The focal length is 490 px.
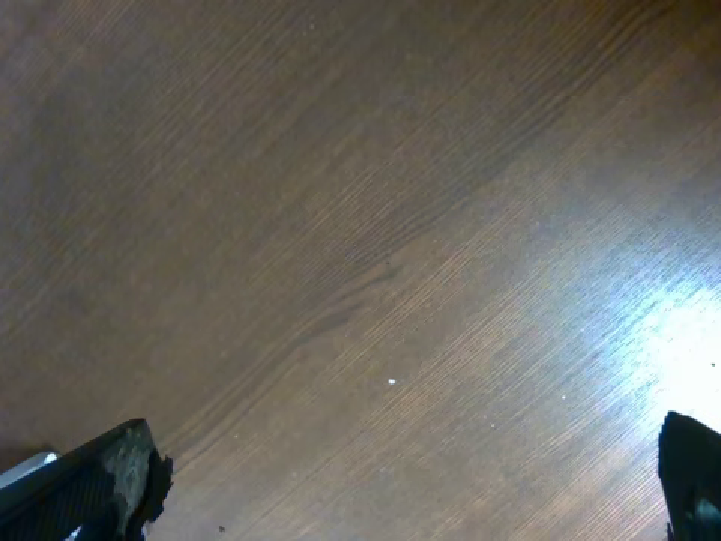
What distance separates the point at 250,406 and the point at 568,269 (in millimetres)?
265

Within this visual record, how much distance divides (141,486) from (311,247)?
0.920ft

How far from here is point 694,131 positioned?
13.11 inches

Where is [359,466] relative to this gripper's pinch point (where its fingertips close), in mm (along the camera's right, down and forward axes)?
(-6, 120, 291)

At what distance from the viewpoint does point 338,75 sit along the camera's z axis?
1.156ft

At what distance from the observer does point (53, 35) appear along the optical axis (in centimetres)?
36.7

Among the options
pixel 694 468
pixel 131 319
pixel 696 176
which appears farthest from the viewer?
pixel 131 319

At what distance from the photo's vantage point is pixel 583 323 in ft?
1.168

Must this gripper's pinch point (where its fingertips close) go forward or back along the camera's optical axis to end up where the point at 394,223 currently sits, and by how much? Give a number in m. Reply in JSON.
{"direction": "forward", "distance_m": 0.266}

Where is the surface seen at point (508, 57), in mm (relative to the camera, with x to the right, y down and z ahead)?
(106, -151, 339)

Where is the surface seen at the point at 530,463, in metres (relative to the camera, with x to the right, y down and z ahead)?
(0.133, 0.151, 0.373)

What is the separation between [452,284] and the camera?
0.362 m

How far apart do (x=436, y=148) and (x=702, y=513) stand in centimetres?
30.3

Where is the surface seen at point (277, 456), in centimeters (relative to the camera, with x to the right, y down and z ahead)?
(-6.5, 14.7, 39.0)

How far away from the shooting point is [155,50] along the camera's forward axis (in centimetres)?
36.2

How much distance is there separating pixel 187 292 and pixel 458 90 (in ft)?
0.827

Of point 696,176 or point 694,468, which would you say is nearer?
point 694,468

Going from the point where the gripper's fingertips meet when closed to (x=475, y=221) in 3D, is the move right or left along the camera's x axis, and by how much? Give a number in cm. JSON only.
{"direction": "right", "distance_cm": 7.9}

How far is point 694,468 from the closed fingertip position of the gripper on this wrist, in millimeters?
53

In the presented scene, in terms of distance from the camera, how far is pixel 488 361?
1.200 ft

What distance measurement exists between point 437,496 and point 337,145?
28.3 centimetres

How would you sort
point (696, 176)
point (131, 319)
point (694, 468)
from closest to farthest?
point (694, 468), point (696, 176), point (131, 319)

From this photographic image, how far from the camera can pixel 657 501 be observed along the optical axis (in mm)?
367

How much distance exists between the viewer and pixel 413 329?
1.209 ft

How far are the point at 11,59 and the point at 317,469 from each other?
0.386m

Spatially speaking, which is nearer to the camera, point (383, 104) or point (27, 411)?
point (383, 104)

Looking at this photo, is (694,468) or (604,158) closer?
(694,468)
